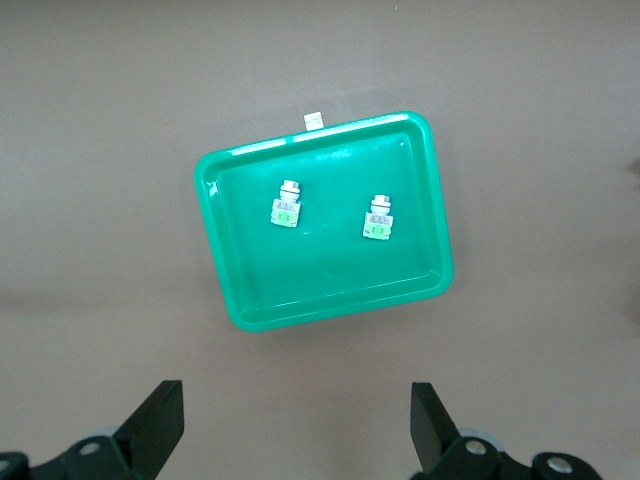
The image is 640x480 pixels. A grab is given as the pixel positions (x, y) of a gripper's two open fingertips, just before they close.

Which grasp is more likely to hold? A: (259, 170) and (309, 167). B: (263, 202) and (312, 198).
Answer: B

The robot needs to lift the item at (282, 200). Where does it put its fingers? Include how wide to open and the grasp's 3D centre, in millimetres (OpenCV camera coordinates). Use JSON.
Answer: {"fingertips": [[268, 199], [307, 205]], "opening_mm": 57, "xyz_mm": [-50, -60, 558]}

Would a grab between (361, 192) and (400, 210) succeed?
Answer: Yes

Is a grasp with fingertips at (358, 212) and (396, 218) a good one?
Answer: Yes

